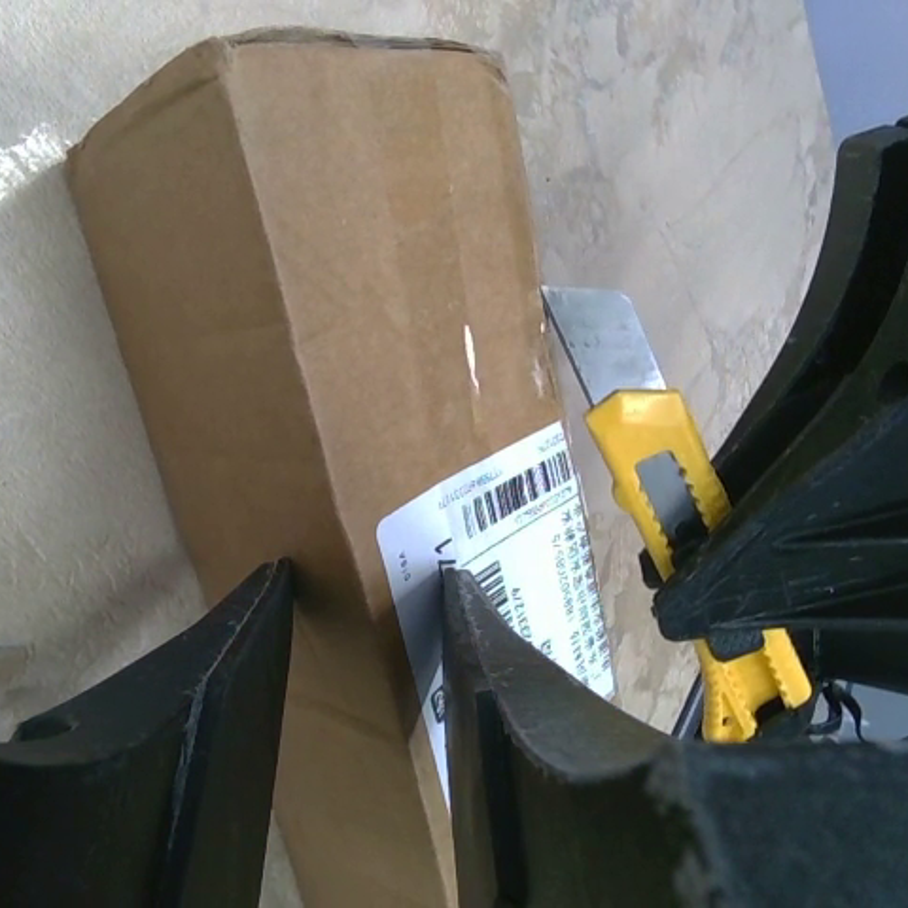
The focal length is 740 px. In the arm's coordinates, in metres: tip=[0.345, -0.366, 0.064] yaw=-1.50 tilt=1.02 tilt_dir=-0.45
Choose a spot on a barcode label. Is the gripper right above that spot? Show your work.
Barcode label: at (532, 483)
Where the gripper would land: (362, 581)
Error right in the picture ≈ 0.038 m
Error up in the picture ≈ 0.019 m
Picture right, in the arm's axes = (cos(yaw), sin(yaw)) = (cos(-1.50), sin(-1.50)) = (0.071, -0.997)
Picture up, in the arm's axes = (-sin(yaw), cos(yaw)) = (0.997, 0.071)
Move = error right × picture right + error up × picture up = 0.038 × (0.071, -0.997) + 0.019 × (0.997, 0.071) = (0.022, -0.037) m
New position = tip + move = (0.345, -0.366) + (0.022, -0.037) = (0.367, -0.403) m
Length of the move = √(0.022² + (-0.037)²) = 0.043 m
Lined up (within 0.02 m)? 0.043 ≥ 0.02, so no
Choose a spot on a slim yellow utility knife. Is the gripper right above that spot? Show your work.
Slim yellow utility knife: at (642, 426)
Where the gripper would land: (362, 581)
Error right in the picture ≈ 0.064 m
Error up in the picture ≈ 0.033 m
Picture right, in the arm's axes = (cos(yaw), sin(yaw)) = (cos(-1.50), sin(-1.50)) = (0.071, -0.997)
Picture up, in the arm's axes = (-sin(yaw), cos(yaw)) = (0.997, 0.071)
Move = error right × picture right + error up × picture up = 0.064 × (0.071, -0.997) + 0.033 × (0.997, 0.071) = (0.037, -0.061) m
New position = tip + move = (0.345, -0.366) + (0.037, -0.061) = (0.382, -0.427) m
Length of the move = √(0.037² + (-0.061)²) = 0.071 m
Lined up (within 0.02 m)? 0.071 ≥ 0.02, so no
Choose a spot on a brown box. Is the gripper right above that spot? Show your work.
Brown box: at (301, 199)
Where the gripper would land: (362, 581)
Error right in the picture ≈ -0.024 m
Error up in the picture ≈ 0.067 m
Picture right, in the arm's axes = (cos(yaw), sin(yaw)) = (cos(-1.50), sin(-1.50)) = (0.071, -0.997)
Picture up, in the arm's axes = (-sin(yaw), cos(yaw)) = (0.997, 0.071)
Move = error right × picture right + error up × picture up = -0.024 × (0.071, -0.997) + 0.067 × (0.997, 0.071) = (0.065, 0.029) m
New position = tip + move = (0.345, -0.366) + (0.065, 0.029) = (0.410, -0.337) m
Length of the move = √(0.065² + 0.029²) = 0.071 m
Lined up (within 0.02 m)? 0.071 ≥ 0.02, so no
